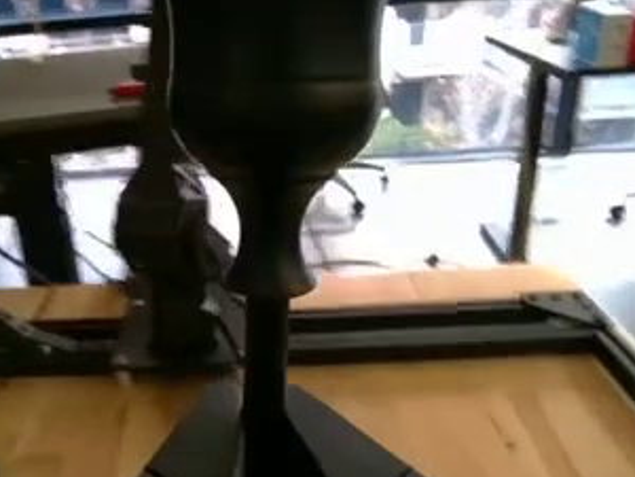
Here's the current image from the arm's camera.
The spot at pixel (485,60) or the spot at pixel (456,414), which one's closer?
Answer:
The spot at pixel (456,414) sits closer.
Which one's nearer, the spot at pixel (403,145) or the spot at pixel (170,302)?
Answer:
Going with the spot at pixel (170,302).
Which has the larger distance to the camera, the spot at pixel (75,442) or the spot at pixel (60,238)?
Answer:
The farther one is the spot at pixel (60,238).
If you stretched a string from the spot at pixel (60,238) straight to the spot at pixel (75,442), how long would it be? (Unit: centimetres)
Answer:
approx 53.4 centimeters
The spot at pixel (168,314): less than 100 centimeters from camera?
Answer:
Yes.
